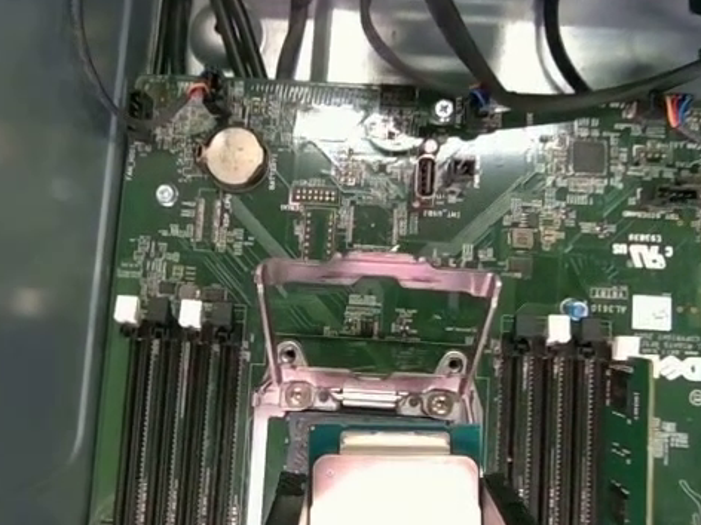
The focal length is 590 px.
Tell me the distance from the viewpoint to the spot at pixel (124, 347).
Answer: 19.9 centimetres
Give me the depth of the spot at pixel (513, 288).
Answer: 19.9 centimetres
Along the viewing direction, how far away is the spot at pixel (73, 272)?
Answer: 18.2 centimetres
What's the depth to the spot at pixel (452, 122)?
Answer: 20.5 centimetres
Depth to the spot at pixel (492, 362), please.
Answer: 19.7 centimetres
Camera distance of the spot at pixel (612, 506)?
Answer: 18.0 centimetres
